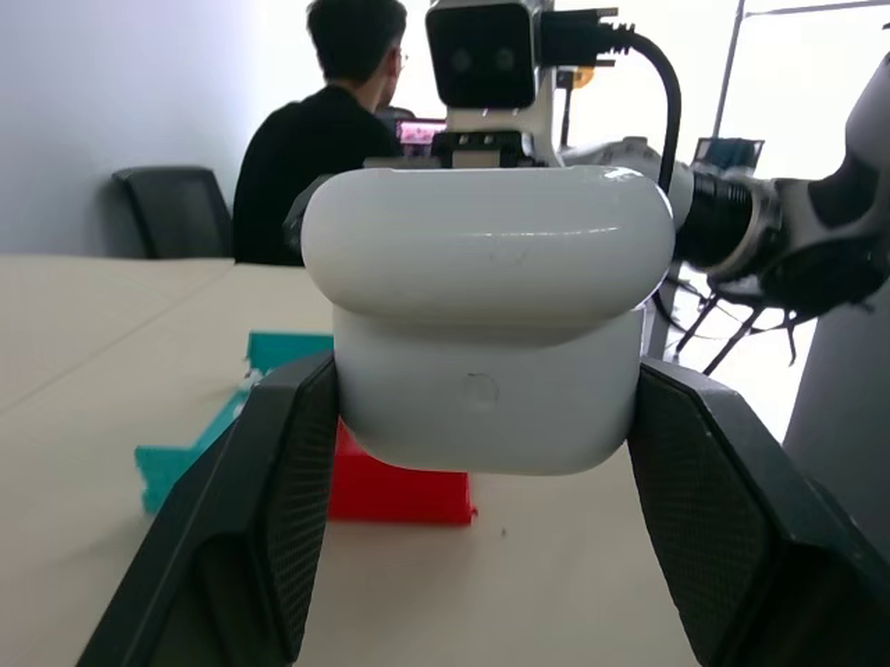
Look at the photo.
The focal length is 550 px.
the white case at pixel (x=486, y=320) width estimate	49 millimetres
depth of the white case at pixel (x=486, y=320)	81 millimetres
